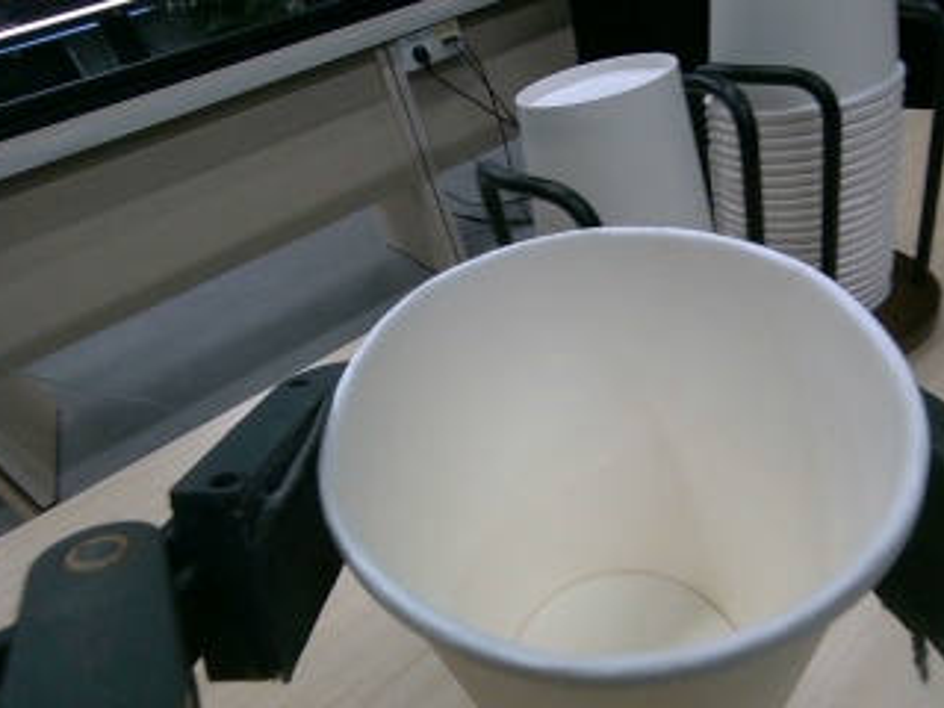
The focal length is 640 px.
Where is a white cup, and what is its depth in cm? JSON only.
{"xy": [629, 449], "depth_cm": 12.0}
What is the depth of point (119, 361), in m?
1.918
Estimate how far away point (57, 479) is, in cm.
148.5
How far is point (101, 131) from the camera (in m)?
1.212
